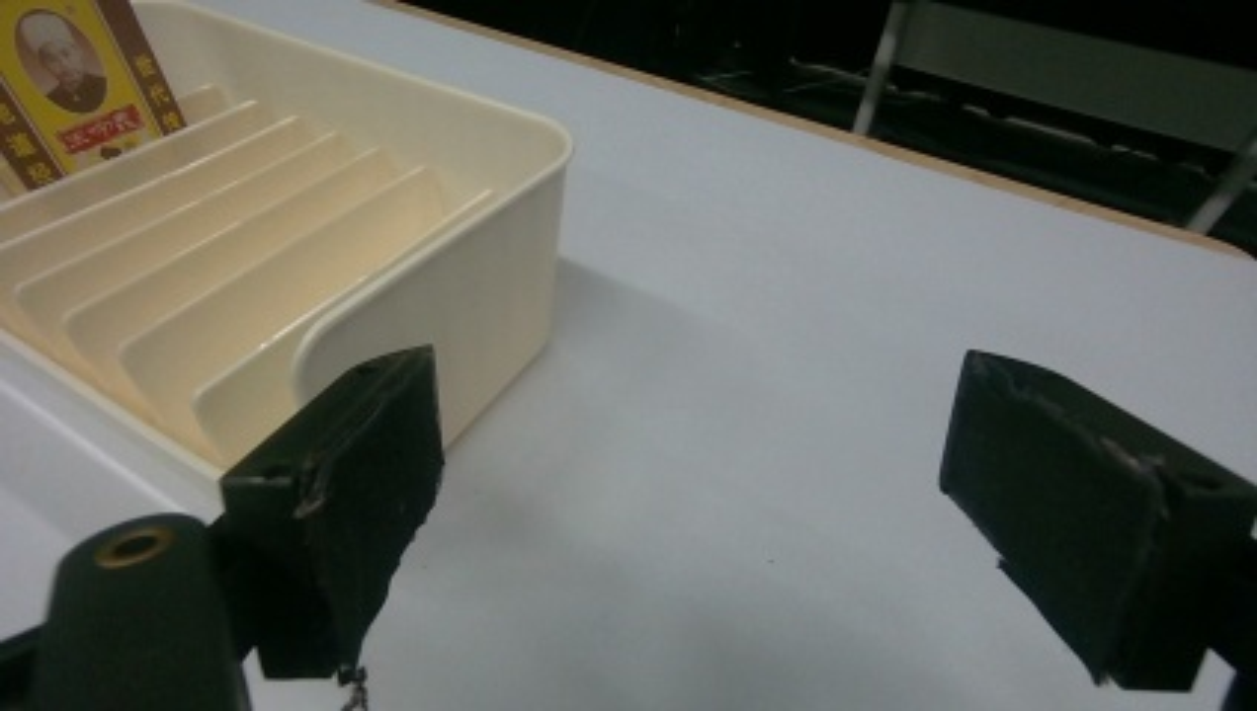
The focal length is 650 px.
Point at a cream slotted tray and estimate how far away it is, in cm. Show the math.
Position in the image: (315, 235)
Endpoints: (42, 189), (540, 346)
Size in pixels = sqrt((540 - 42)**2 + (346 - 189)**2) = 522 px
True size ~ 18.0 cm
Depth = focal length * true size / size in pixels = 650 * 18.0 / 522 = 22.4 cm
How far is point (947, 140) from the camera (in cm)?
178.8
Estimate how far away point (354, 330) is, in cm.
15.1
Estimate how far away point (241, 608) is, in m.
0.064
